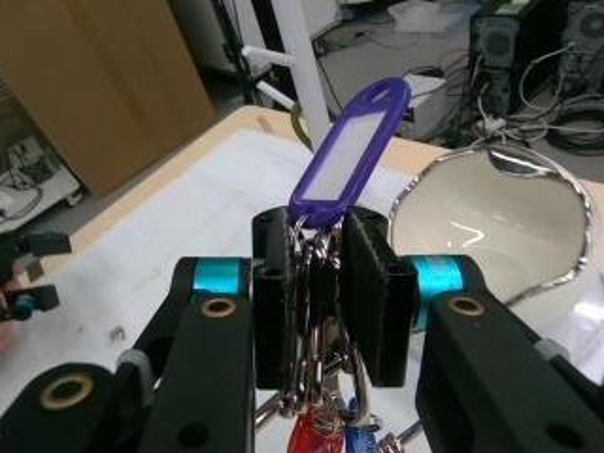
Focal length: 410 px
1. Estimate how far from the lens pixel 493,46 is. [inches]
56.2
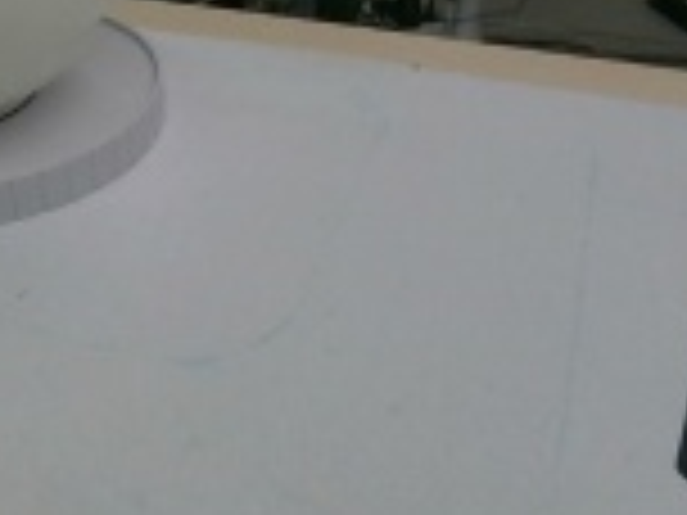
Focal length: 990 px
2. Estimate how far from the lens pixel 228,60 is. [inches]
16.1
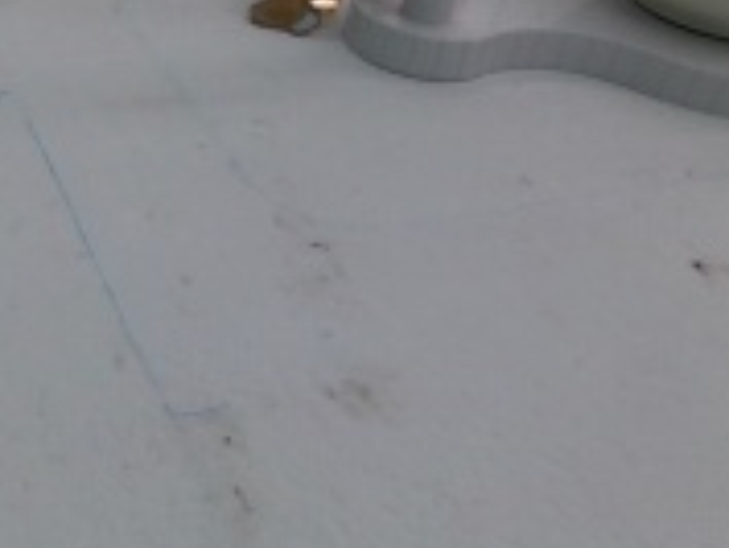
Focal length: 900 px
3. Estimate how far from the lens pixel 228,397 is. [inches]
7.7
